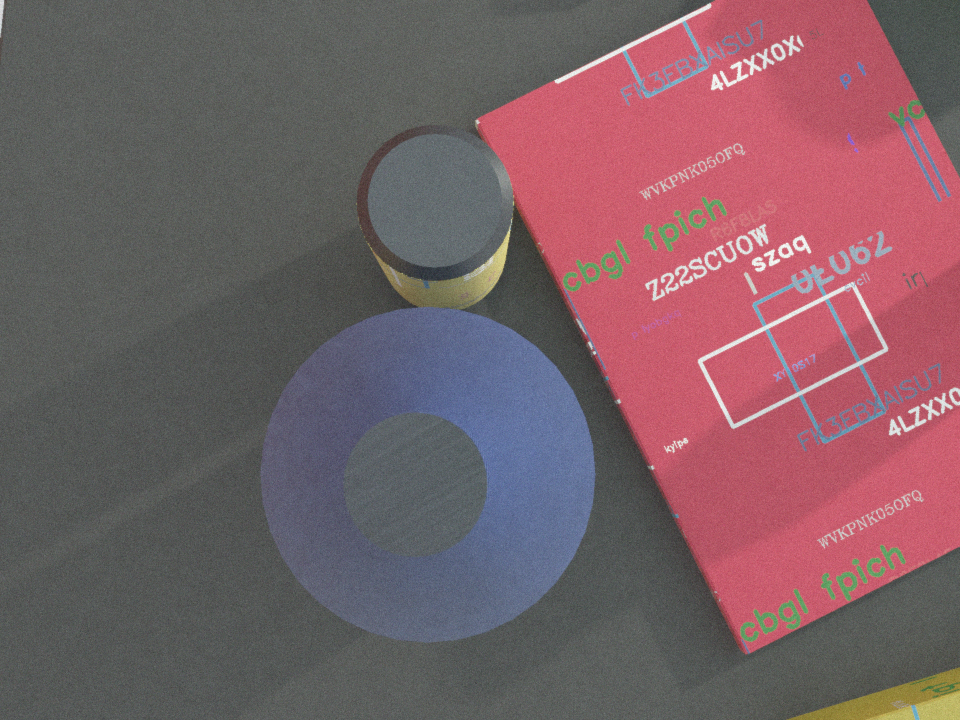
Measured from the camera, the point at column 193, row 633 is 60.4 cm away.
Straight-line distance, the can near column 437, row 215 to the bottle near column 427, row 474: 19.5 cm.
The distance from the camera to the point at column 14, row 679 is 60.3 cm.
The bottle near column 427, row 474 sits 29.8 cm from the camera.
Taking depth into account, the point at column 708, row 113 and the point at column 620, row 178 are 4.6 cm apart.
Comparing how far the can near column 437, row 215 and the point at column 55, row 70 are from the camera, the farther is the point at column 55, row 70.
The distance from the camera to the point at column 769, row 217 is 60.1 cm.
